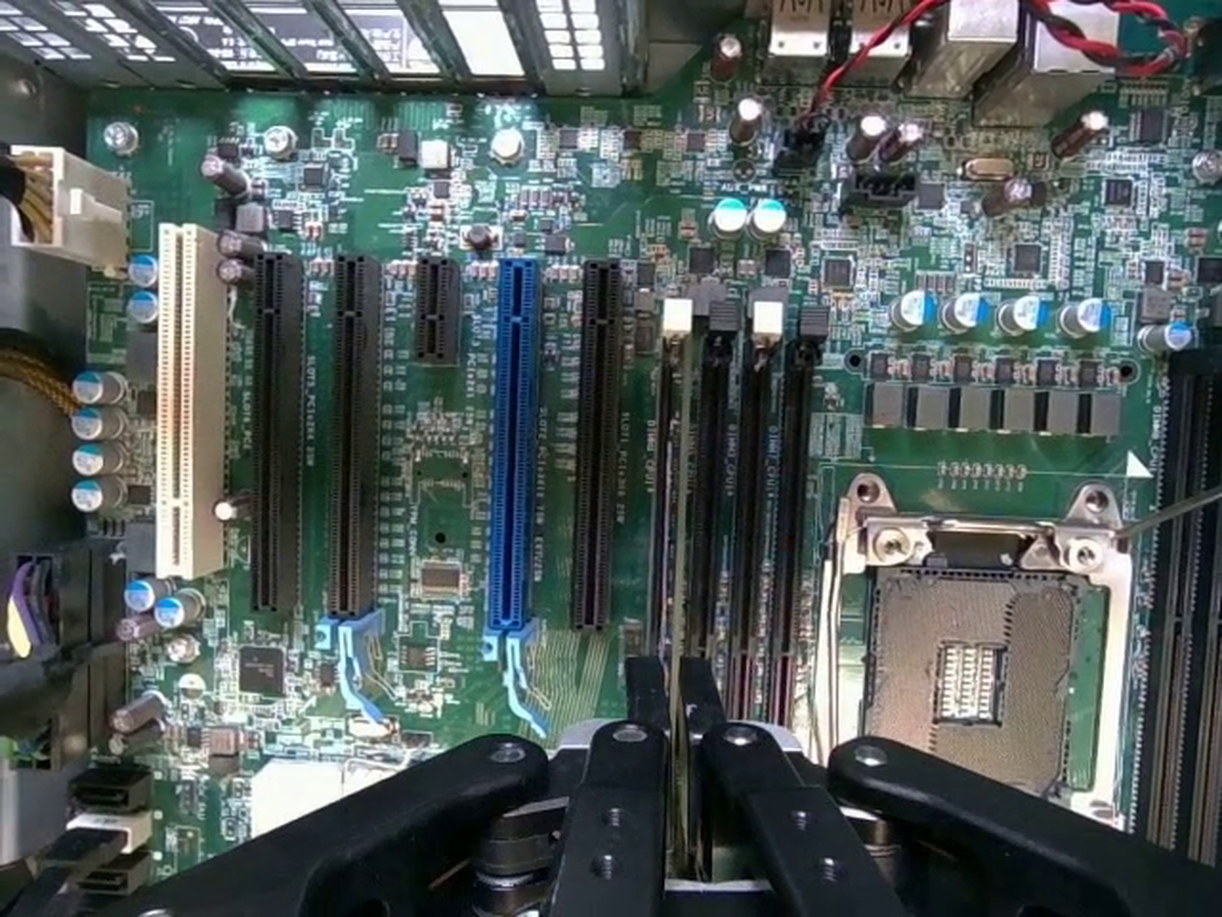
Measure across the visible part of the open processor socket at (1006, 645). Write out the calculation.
Physical size ≈ 7.6 cm
Edges: (820, 633), (1127, 654)
Apparent size = √((1127 − 820)² + (654 − 633)²) = 308 px
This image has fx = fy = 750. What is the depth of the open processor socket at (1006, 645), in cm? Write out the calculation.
Depth = focal length × physical size ÷ apparent size = 750 × 7.6 ÷ 308 = 18.5 cm
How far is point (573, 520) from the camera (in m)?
0.191
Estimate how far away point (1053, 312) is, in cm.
18.3
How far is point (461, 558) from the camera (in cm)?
19.4
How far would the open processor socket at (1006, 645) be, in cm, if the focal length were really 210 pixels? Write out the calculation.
Depth = focal length × physical size ÷ apparent size = 210 × 7.6 ÷ 308 = 5.2 cm
